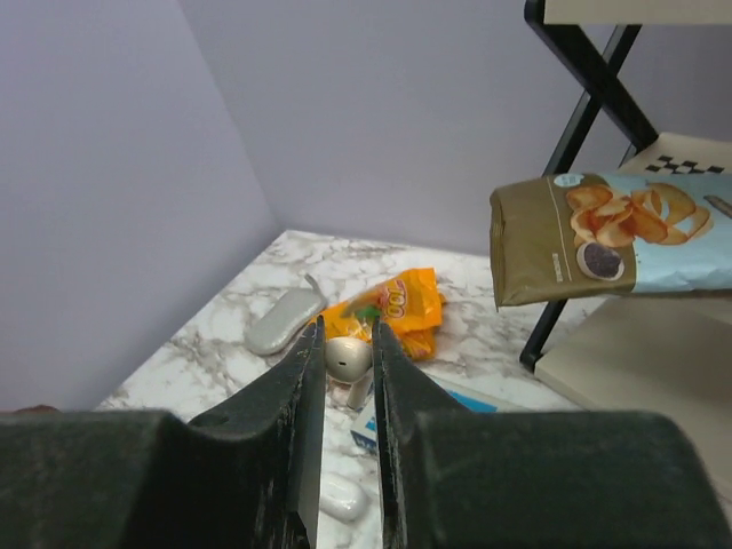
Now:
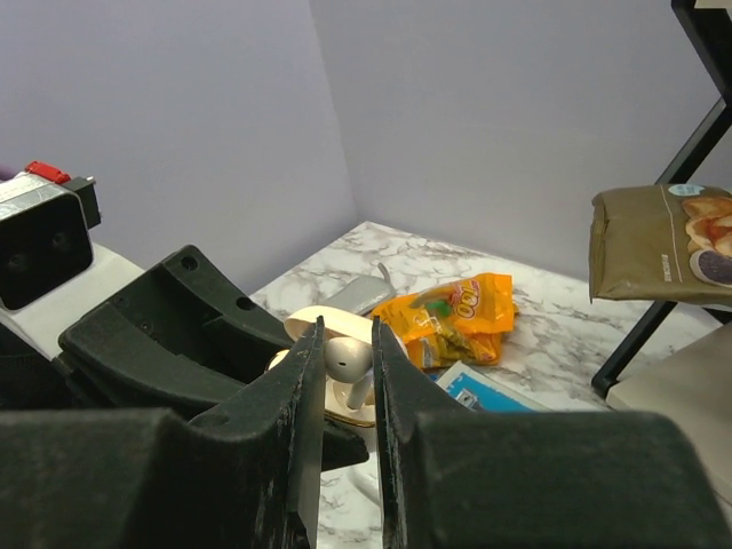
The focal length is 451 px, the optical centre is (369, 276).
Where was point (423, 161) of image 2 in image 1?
[332, 165]
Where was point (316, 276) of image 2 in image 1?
[245, 296]
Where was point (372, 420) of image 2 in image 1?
hidden
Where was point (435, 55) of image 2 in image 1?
[323, 61]
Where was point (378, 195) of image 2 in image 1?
[293, 202]
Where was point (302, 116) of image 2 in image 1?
[200, 135]
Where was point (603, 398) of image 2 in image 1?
[531, 372]
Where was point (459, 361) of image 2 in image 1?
hidden
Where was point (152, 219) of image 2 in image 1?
[55, 273]
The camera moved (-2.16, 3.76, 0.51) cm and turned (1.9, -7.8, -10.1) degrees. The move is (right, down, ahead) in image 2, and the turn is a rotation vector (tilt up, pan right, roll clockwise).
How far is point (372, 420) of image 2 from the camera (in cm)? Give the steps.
Same point in image 1: hidden, so can't triangulate
Depth ≈ 16.8 cm
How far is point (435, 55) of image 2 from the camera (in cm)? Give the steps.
Same point in image 1: (323, 61)
Lens distortion: small
Without the rotation = (323, 61) rotated by (-1.9, 7.8, 10.1) degrees = (421, 80)
Shift in y = 80 − 55 = 25 px
Pixels from centre = 80 − 276 = -196 px
Depth = (focal length × move down − pixels from centre × move ahead) ÷ shift = (451 × 3.76 − (-196) × 0.51) ÷ 25 = (1695.76 − (-99.96)) ÷ 25 = 1795.72 ÷ 25 = 71.8 cm
